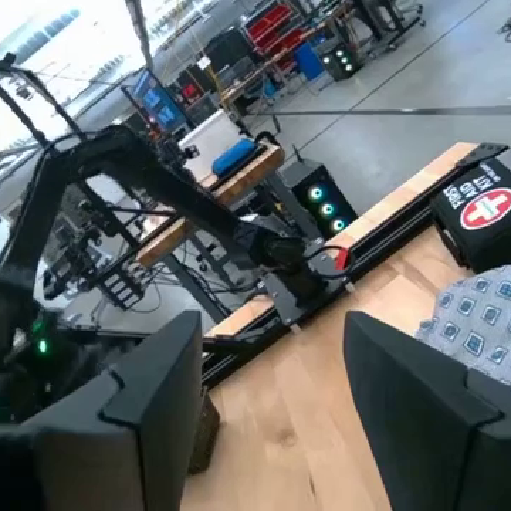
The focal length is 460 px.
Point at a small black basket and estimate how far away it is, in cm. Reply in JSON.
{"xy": [210, 419], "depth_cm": 65.4}
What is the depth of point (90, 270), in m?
2.387
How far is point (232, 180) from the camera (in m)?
1.937
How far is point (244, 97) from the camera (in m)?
5.719
